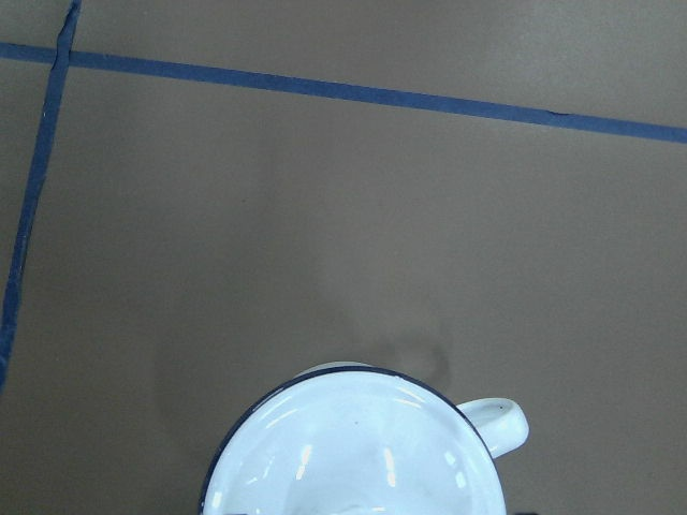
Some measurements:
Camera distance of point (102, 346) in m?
approx. 0.280 m
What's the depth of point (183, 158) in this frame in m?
approx. 0.295 m
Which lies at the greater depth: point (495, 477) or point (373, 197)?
point (373, 197)
